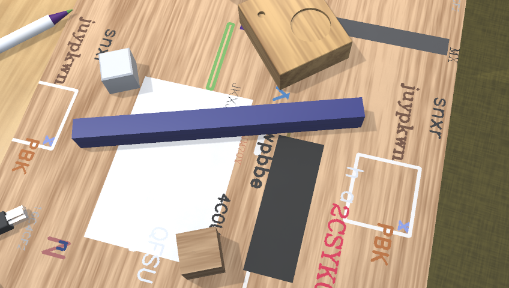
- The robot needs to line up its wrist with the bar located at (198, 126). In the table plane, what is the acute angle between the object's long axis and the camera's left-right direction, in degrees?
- 4 degrees.
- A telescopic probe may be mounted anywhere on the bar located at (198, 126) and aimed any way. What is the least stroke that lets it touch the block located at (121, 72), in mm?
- 33 millimetres.
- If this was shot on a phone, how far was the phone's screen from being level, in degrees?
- 22 degrees.
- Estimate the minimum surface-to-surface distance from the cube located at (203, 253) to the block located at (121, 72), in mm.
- 151 millimetres.
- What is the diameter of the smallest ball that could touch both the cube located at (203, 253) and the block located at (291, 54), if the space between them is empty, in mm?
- 144 millimetres.
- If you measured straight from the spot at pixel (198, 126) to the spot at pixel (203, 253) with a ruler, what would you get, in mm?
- 110 millimetres.
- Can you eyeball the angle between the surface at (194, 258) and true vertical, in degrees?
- 90 degrees.
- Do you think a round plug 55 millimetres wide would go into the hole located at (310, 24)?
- Nope.
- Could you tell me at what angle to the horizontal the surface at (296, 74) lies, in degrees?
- 90 degrees.
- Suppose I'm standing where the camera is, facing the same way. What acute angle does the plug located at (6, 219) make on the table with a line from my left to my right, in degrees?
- 26 degrees.
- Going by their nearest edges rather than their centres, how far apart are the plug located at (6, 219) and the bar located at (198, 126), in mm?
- 68 millimetres.
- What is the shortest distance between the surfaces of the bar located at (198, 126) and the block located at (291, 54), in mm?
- 25 millimetres.
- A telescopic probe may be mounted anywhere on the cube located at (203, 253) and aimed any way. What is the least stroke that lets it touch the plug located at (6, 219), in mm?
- 132 millimetres.
